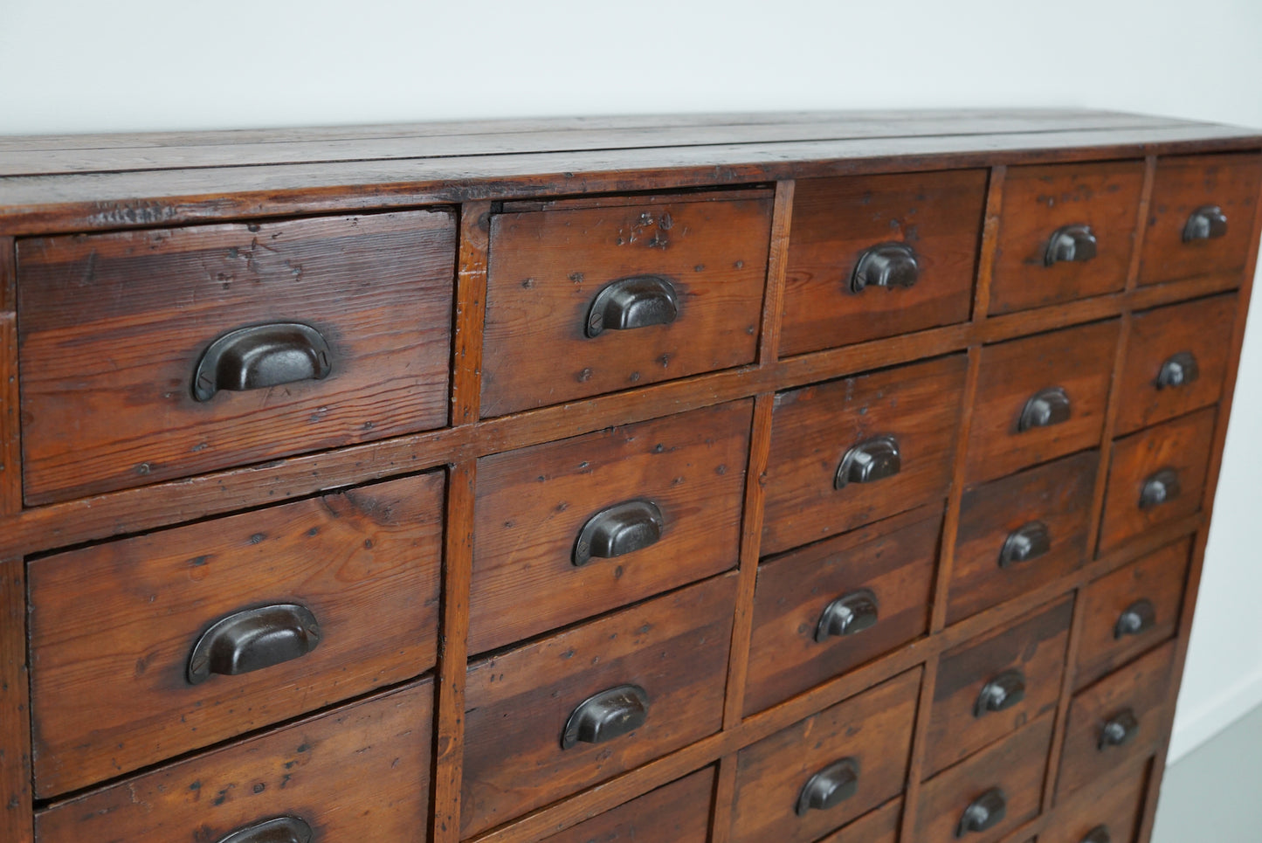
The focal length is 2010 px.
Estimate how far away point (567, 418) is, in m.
1.36
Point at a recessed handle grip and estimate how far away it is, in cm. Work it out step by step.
Position in the image: (261, 358)
Edge pixels: (193, 372), (327, 346)
Apparent span = sqrt((327 - 193)^2 + (372 - 346)^2) = 136 px
Physical span: about 8.0 cm
Depth = focal length * physical span / apparent span = 2010 * 8.0 / 136 = 118.2 cm
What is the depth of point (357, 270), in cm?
121.3
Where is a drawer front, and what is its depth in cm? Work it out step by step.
Position in the image: (207, 294)
Edge pixels: (22, 385), (450, 301)
Apparent span = sqrt((450 - 22)^2 + (385 - 301)^2) = 436 px
Physical span: about 25.3 cm
Depth = focal length * physical span / apparent span = 2010 * 25.3 / 436 = 116.6 cm
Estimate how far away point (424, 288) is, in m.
1.25
